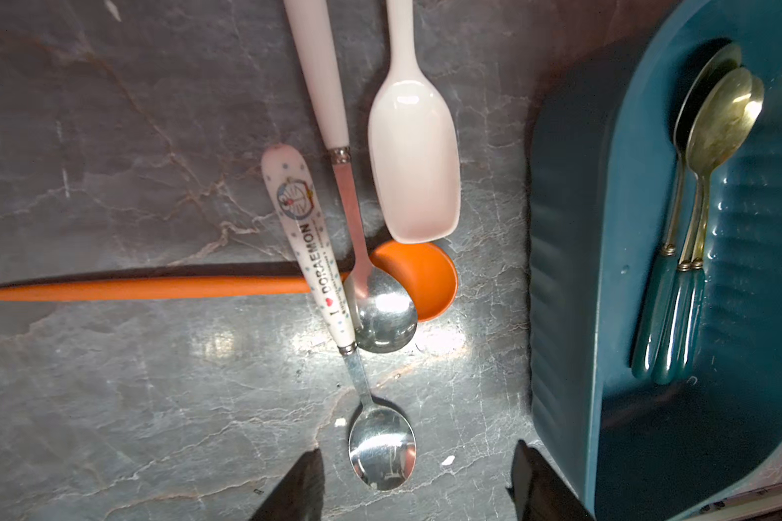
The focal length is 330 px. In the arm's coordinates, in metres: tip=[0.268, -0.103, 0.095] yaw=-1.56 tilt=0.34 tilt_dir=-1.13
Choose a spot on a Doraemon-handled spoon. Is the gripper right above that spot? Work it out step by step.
Doraemon-handled spoon: at (302, 241)
Where the gripper would land: (374, 339)
Error right in the picture ≈ -0.026 m
Error up in the picture ≈ 0.050 m
Picture right, in the arm's axes = (cos(yaw), sin(yaw)) = (cos(-1.56), sin(-1.56)) = (0.011, -1.000)
Picture up, in the arm's axes = (-sin(yaw), cos(yaw)) = (1.000, 0.011)
Move = error right · picture right + error up · picture up = -0.026 · (0.011, -1.000) + 0.050 · (1.000, 0.011) = (0.050, 0.027) m
Target = tip + move = (0.268, -0.103) + (0.050, 0.027) = (0.318, -0.076) m
Distance to move = √(0.050² + 0.027²) = 0.057 m
Lined up (within 0.02 m)? 0.057 ≥ 0.02, so no
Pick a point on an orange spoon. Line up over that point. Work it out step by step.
Orange spoon: at (153, 286)
Where the gripper would land: (374, 339)
Error right in the picture ≈ -0.085 m
Error up in the picture ≈ 0.034 m
Picture right, in the arm's axes = (cos(yaw), sin(yaw)) = (cos(-1.56), sin(-1.56)) = (0.011, -1.000)
Picture up, in the arm's axes = (-sin(yaw), cos(yaw)) = (1.000, 0.011)
Move = error right · picture right + error up · picture up = -0.085 · (0.011, -1.000) + 0.034 · (1.000, 0.011) = (0.033, 0.085) m
Target = tip + move = (0.268, -0.103) + (0.033, 0.085) = (0.301, -0.018) m
Distance to move = √(0.033² + 0.085²) = 0.091 m
Lined up before moving (within 0.02 m)? 0.091 ≥ 0.02, so no
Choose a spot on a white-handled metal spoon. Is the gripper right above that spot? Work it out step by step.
White-handled metal spoon: at (385, 307)
Where the gripper would land: (374, 339)
Error right in the picture ≈ 0.005 m
Error up in the picture ≈ 0.017 m
Picture right, in the arm's axes = (cos(yaw), sin(yaw)) = (cos(-1.56), sin(-1.56)) = (0.011, -1.000)
Picture up, in the arm's axes = (-sin(yaw), cos(yaw)) = (1.000, 0.011)
Move = error right · picture right + error up · picture up = 0.005 · (0.011, -1.000) + 0.017 · (1.000, 0.011) = (0.017, -0.005) m
Target = tip + move = (0.268, -0.103) + (0.017, -0.005) = (0.285, -0.108) m
Distance to move = √(0.017² + (-0.005)²) = 0.018 m
Lined up (within 0.02 m)? 0.018 < 0.02, so yes
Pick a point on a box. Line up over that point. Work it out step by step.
Box: at (565, 290)
Where the gripper would land: (374, 339)
Error right in the picture ≈ 0.079 m
Error up in the picture ≈ 0.026 m
Picture right, in the arm's axes = (cos(yaw), sin(yaw)) = (cos(-1.56), sin(-1.56)) = (0.011, -1.000)
Picture up, in the arm's axes = (-sin(yaw), cos(yaw)) = (1.000, 0.011)
Move = error right · picture right + error up · picture up = 0.079 · (0.011, -1.000) + 0.026 · (1.000, 0.011) = (0.027, -0.079) m
Target = tip + move = (0.268, -0.103) + (0.027, -0.079) = (0.295, -0.182) m
Distance to move = √(0.027² + (-0.079)²) = 0.083 m
Lined up before moving (within 0.02 m)? 0.083 ≥ 0.02, so no
